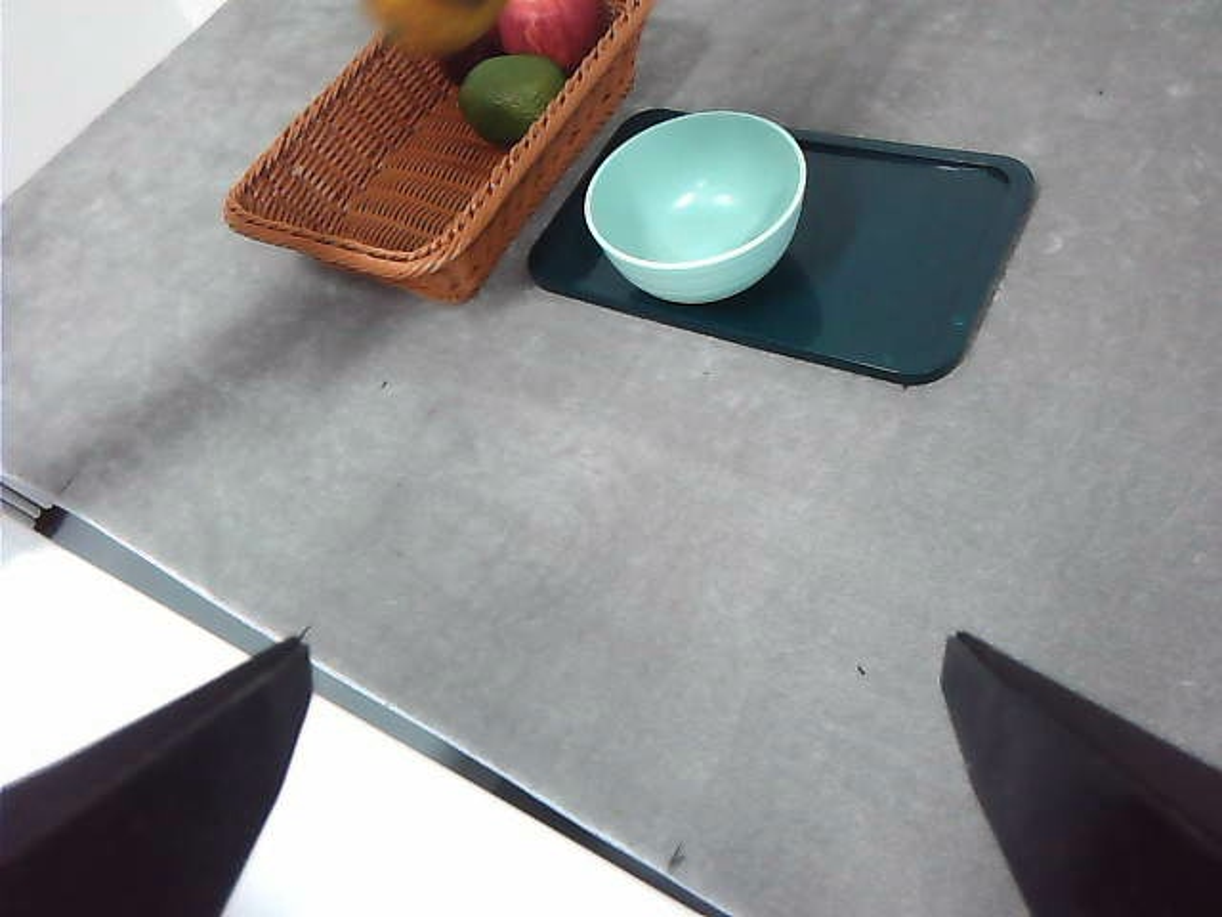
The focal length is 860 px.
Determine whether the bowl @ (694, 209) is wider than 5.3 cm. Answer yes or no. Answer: Yes
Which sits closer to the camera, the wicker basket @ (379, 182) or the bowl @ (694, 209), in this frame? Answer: The bowl
